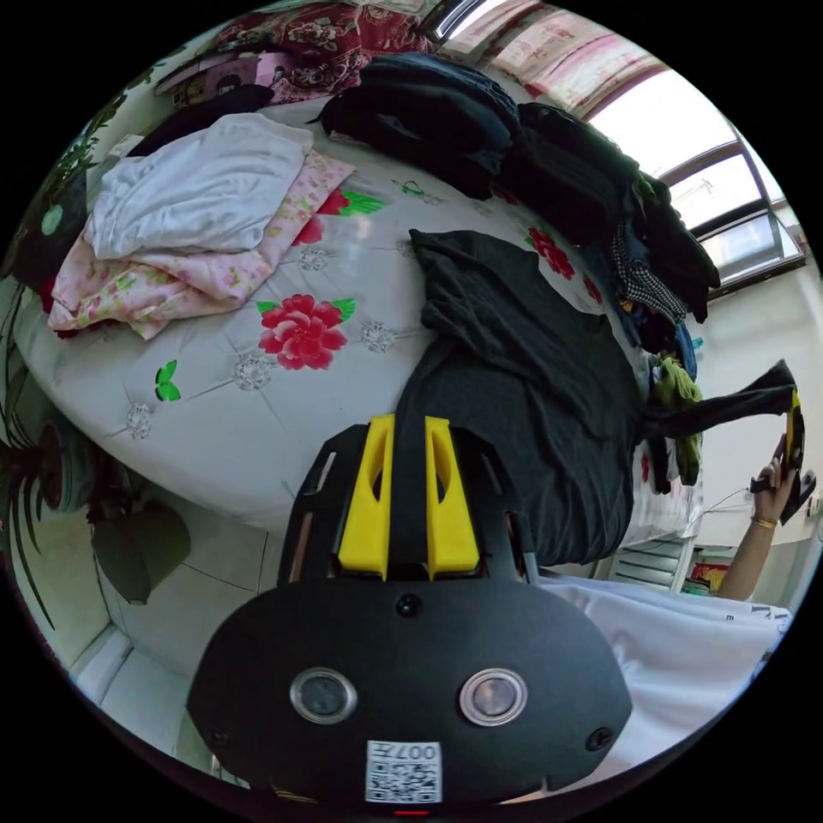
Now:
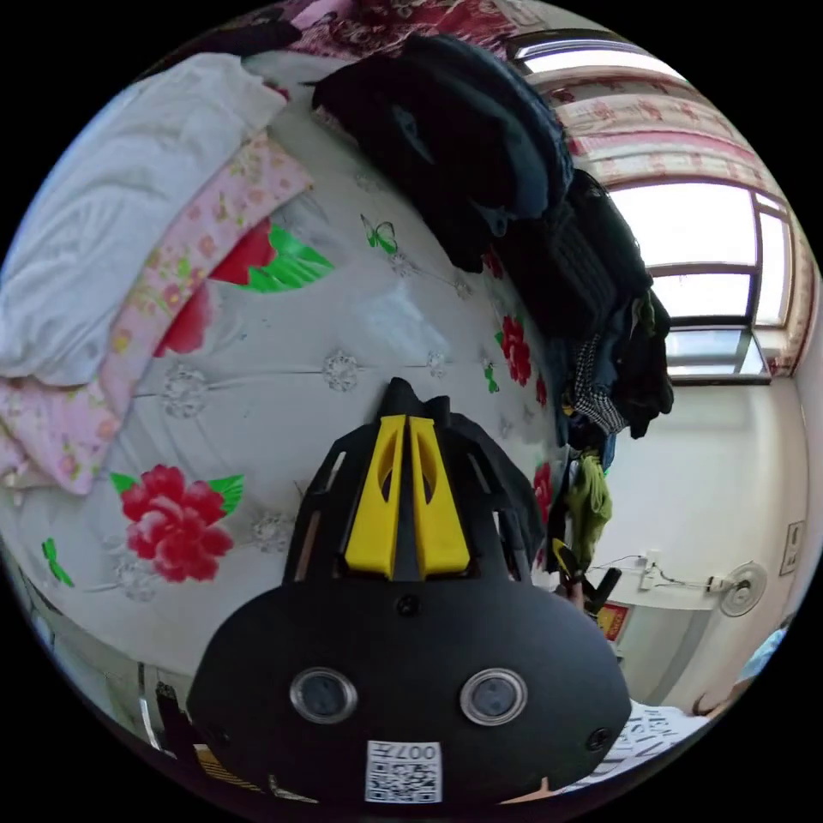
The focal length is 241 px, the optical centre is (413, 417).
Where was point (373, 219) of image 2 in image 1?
[400, 181]
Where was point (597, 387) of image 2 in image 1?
[635, 264]
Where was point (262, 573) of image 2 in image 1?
[369, 368]
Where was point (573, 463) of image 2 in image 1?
[655, 368]
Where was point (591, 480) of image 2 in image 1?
[675, 376]
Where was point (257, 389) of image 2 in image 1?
[359, 256]
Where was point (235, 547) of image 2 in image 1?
[348, 344]
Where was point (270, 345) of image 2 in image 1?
[362, 237]
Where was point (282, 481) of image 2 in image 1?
[382, 303]
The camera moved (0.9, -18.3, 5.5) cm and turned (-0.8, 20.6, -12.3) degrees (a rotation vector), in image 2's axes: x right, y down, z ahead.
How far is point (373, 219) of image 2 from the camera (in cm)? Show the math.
Match in image 1: (400, 181)
Lens distortion: too large to triangulate
Depth: about 20.9 cm
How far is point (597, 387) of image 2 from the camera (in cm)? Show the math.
Match in image 1: (635, 264)
Lens distortion: too large to triangulate
Depth: about 43.9 cm
